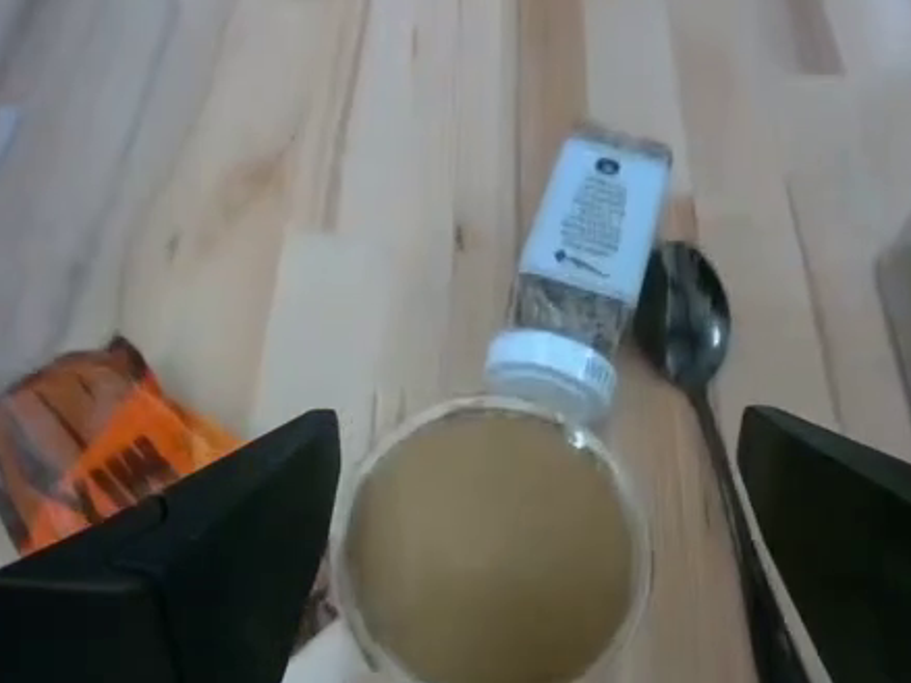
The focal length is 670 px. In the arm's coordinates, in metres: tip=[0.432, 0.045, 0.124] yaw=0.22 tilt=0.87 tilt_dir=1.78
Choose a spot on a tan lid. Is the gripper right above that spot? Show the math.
Tan lid: pixel (486, 547)
Spot straight below the gripper: (542, 480)
Gap right in the picture ≈ -0.011 m
Gap up in the picture ≈ -0.013 m
Picture right, in the arm's axes = (cos(yaw), sin(yaw)) = (cos(0.22), sin(0.22)) = (0.976, 0.218)
Picture up, in the arm's axes = (-sin(yaw), cos(yaw)) = (-0.218, 0.976)
Move = gap right × picture right + gap up × picture up = -0.011 × (0.976, 0.218) + (-0.013) × (-0.218, 0.976) = (-0.008, -0.015) m
New position = tip + move = (0.432, 0.045) + (-0.008, -0.015) = (0.424, 0.030) m
Length of the move = √((-0.008)² + (-0.015)²) = 0.017 m
Lined up (within 0.02 m)? 0.017 < 0.02, so yes
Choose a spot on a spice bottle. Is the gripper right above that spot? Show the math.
Spice bottle: pixel (584, 229)
Spot straight below the gripper: (542, 480)
Gap right in the picture ≈ 0.023 m
Gap up in the picture ≈ 0.108 m
Picture right, in the arm's axes = (cos(yaw), sin(yaw)) = (cos(0.22), sin(0.22)) = (0.976, 0.218)
Picture up, in the arm's axes = (-sin(yaw), cos(yaw)) = (-0.218, 0.976)
Move = gap right × picture right + gap up × picture up = 0.023 × (0.976, 0.218) + 0.108 × (-0.218, 0.976) = (-0.001, 0.110) m
New position = tip + move = (0.432, 0.045) + (-0.001, 0.110) = (0.431, 0.155) m
Length of the move = √((-0.001)² + 0.110²) = 0.110 m
Lined up (within 0.02 m)? 0.110 ≥ 0.02, so no
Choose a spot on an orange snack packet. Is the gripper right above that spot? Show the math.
Orange snack packet: pixel (88, 447)
Spot straight below the gripper: (542, 480)
Gap right in the picture ≈ -0.139 m
Gap up in the picture ≈ 0.034 m
Picture right, in the arm's axes = (cos(yaw), sin(yaw)) = (cos(0.22), sin(0.22)) = (0.976, 0.218)
Picture up, in the arm's axes = (-sin(yaw), cos(yaw)) = (-0.218, 0.976)
Move = gap right × picture right + gap up × picture up = -0.139 × (0.976, 0.218) + 0.034 × (-0.218, 0.976) = (-0.143, 0.003) m
New position = tip + move = (0.432, 0.045) + (-0.143, 0.003) = (0.289, 0.048) m
Length of the move = √((-0.143)² + 0.003²) = 0.143 m
Lined up (within 0.02 m)? 0.143 ≥ 0.02, so no
